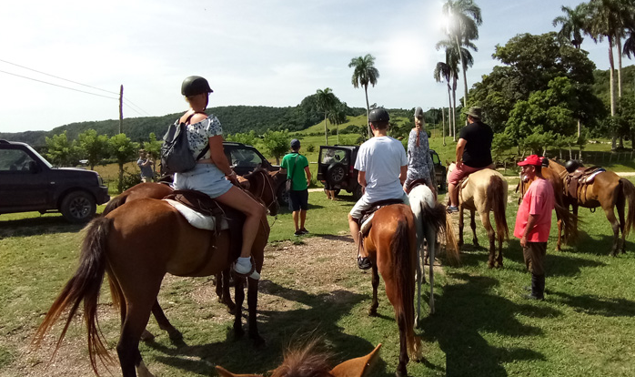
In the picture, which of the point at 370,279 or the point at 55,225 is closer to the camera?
the point at 370,279

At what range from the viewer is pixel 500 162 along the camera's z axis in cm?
2796

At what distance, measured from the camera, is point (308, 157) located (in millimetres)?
55147

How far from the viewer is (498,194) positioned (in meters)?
6.46

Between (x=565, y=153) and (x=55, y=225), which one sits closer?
(x=55, y=225)

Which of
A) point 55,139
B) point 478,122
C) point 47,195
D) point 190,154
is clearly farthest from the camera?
point 55,139

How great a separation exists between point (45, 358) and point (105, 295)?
5.41ft

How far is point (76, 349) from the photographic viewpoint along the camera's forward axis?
408 cm

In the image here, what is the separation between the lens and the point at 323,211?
12421 mm

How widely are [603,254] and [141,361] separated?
757 cm

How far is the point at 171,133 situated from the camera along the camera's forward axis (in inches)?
137

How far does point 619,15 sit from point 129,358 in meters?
47.9

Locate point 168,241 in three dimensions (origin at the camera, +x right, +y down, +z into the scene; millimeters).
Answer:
(-1212, 434, 3119)

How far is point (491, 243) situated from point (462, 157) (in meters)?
1.71

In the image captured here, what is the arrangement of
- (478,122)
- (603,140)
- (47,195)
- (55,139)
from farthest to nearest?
(603,140) → (55,139) → (47,195) → (478,122)

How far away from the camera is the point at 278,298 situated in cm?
542

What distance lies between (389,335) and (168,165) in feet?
9.46

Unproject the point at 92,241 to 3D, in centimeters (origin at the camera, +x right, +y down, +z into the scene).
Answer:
(-167, 40, 282)

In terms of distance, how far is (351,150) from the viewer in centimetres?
1524

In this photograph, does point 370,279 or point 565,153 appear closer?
point 370,279

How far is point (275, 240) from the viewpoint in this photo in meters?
8.28

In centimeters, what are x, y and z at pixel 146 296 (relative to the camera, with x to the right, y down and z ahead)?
(-133, 84, 297)

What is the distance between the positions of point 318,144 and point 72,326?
67.7 meters
